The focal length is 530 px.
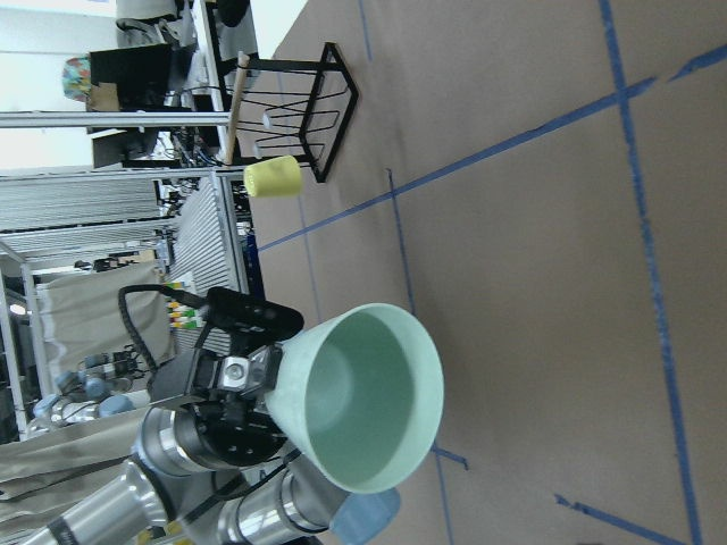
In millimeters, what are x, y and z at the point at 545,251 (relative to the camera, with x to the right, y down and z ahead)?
(190, -20, 553)

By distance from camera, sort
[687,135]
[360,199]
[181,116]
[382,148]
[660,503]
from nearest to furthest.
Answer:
1. [687,135]
2. [660,503]
3. [382,148]
4. [360,199]
5. [181,116]

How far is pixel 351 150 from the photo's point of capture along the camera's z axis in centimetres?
91.6

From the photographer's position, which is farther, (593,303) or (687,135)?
(593,303)

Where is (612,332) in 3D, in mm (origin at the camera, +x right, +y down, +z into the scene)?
(233, 58, 493)

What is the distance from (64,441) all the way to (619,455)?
6.076ft

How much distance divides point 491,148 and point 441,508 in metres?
0.559

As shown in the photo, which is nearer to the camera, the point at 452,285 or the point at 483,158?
the point at 483,158

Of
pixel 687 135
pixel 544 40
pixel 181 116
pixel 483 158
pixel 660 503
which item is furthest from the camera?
pixel 181 116

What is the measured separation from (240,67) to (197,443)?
1.994 ft

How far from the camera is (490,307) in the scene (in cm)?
64.8

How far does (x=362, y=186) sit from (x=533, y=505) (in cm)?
54.4

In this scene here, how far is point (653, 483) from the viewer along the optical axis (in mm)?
478

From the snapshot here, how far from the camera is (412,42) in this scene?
706mm

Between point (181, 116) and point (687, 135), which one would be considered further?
point (181, 116)

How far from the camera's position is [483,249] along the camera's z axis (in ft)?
2.109

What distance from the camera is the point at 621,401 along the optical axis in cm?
49.6

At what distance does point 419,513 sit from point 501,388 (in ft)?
1.201

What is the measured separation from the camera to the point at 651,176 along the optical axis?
0.436 meters

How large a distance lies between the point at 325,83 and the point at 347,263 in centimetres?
33.4

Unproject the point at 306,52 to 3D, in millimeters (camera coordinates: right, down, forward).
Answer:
(-115, -426, 1025)

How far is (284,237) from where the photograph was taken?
1310 mm

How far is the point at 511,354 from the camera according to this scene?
0.624 metres
